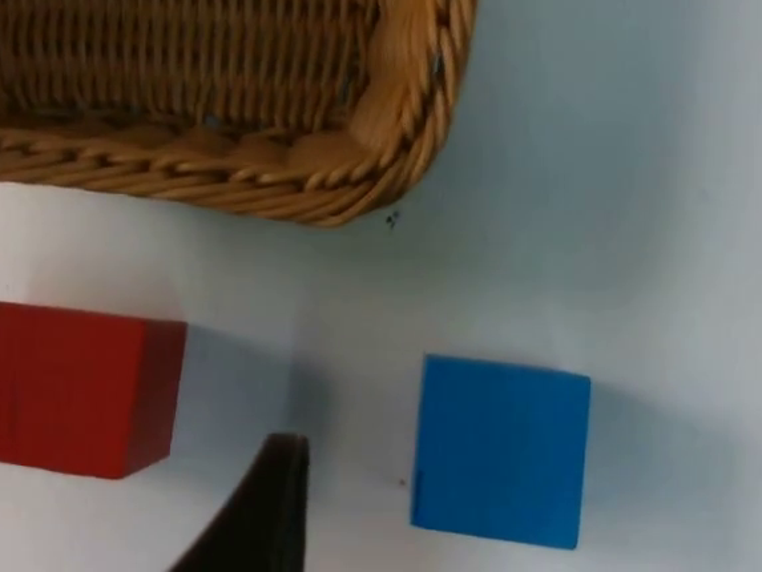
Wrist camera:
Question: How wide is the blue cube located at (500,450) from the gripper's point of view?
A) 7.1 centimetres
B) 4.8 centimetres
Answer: B

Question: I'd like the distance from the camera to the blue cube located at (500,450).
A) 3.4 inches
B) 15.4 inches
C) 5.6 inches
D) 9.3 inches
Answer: D

